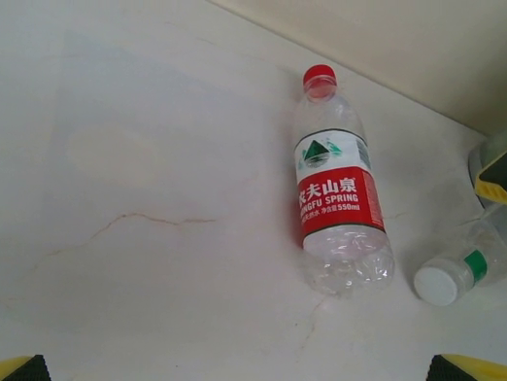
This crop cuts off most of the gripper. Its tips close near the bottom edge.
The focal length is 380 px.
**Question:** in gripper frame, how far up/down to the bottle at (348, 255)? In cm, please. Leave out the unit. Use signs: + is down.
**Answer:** +5.8

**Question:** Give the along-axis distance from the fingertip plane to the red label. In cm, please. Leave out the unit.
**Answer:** 19.8

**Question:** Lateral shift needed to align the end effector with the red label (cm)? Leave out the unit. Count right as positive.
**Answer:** +7.8

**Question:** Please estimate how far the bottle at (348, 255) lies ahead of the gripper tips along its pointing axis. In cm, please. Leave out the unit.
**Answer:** 16.6

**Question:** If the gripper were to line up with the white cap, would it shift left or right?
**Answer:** right

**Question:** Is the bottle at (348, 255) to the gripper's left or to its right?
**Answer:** right

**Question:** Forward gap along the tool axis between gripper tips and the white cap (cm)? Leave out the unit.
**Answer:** 20.5

